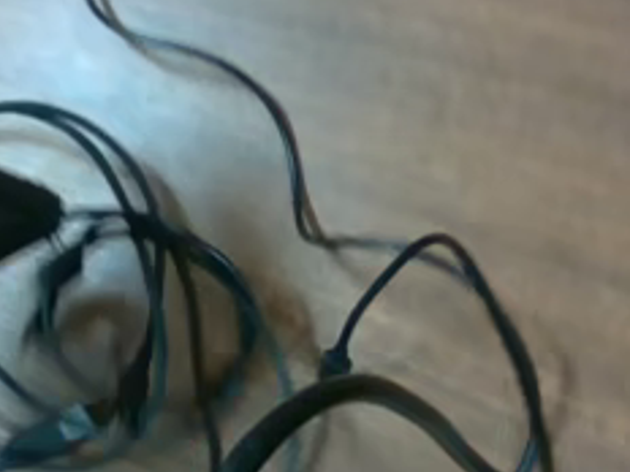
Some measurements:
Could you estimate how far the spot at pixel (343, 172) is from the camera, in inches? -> It's roughly 13.9 inches from the lens.
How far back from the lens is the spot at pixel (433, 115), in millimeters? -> Roughly 352 millimeters.
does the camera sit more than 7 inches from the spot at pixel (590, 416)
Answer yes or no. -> Yes
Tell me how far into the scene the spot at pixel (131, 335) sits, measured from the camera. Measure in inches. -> I'd estimate 14.0 inches.
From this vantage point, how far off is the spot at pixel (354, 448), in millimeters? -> Depth: 325 millimeters.
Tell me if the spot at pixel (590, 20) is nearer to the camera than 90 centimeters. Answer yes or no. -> Yes
